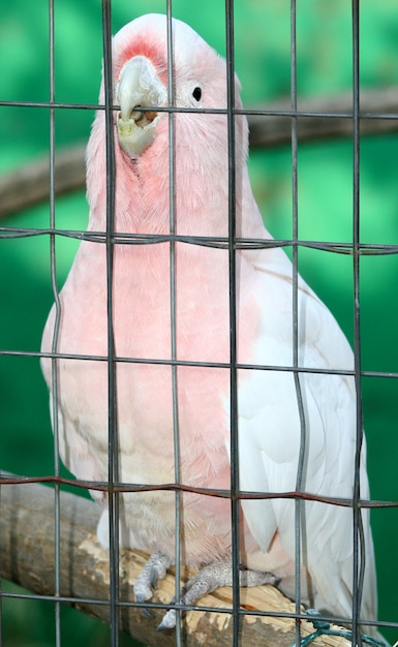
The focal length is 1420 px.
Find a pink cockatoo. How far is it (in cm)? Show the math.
Location: (204, 345)
Endpoints: (125, 27), (262, 581)
Size in pixels = √((262 - 125)² + (581 - 27)²) = 571 px
Real size ≈ 27.0 cm
Depth = focal length · real size / size in pixels = 1420 · 27.0 / 571 = 67.1 cm
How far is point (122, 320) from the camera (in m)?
0.67
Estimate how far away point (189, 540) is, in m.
0.71
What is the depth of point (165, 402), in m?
0.67
